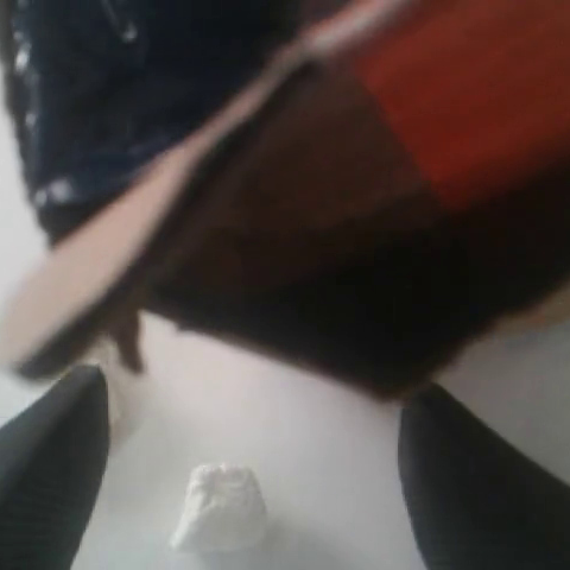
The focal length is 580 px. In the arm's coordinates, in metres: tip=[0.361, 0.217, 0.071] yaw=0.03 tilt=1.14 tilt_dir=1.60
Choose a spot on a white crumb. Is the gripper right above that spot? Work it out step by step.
White crumb: pixel (219, 510)
Spot straight below the gripper: (253, 498)
Error right in the image ~ -0.008 m
Error up in the image ~ -0.003 m
Image right, in the arm's axes = (cos(yaw), sin(yaw)) = (cos(0.03), sin(0.03)) = (1.000, 0.030)
Image up, in the arm's axes = (-sin(yaw), cos(yaw)) = (-0.030, 1.000)
Move = error right * image right + error up * image up = -0.008 * (1.000, 0.030) + (-0.003) * (-0.030, 1.000) = (-0.008, -0.003) m
Goal = tip + move = (0.361, 0.217) + (-0.008, -0.003) = (0.353, 0.214) m
Distance to move = sqrt((-0.008)**2 + (-0.003)**2) = 0.009 m
Lined up (within 0.02 m)? 0.009 < 0.02, so yes
